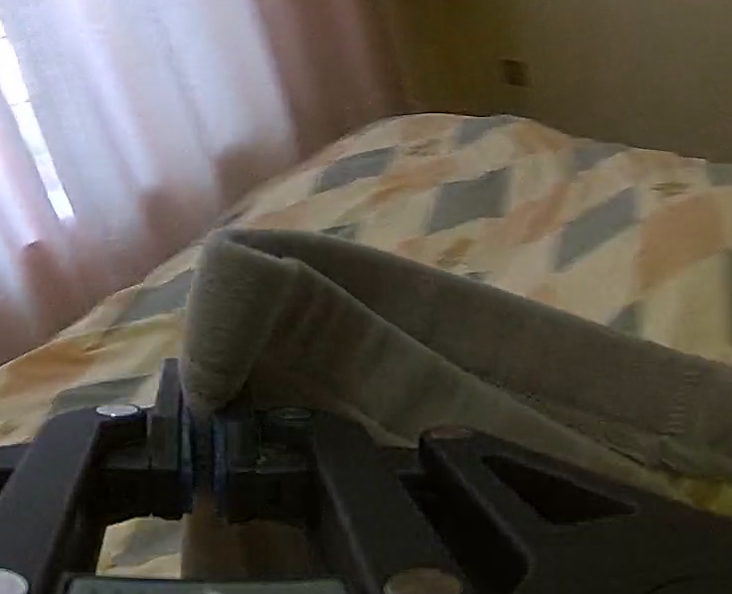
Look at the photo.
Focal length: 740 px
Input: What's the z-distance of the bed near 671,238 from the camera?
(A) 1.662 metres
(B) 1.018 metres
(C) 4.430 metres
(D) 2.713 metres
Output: B
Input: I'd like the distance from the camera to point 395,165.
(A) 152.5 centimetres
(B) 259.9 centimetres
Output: A
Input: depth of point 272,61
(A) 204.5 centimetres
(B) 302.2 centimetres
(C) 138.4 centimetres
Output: A
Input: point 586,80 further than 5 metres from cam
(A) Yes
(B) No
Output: B
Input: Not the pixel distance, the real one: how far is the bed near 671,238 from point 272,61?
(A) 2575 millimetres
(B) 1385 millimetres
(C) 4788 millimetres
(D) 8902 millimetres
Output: B
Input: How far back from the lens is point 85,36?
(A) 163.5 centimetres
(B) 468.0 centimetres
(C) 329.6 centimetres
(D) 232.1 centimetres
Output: A
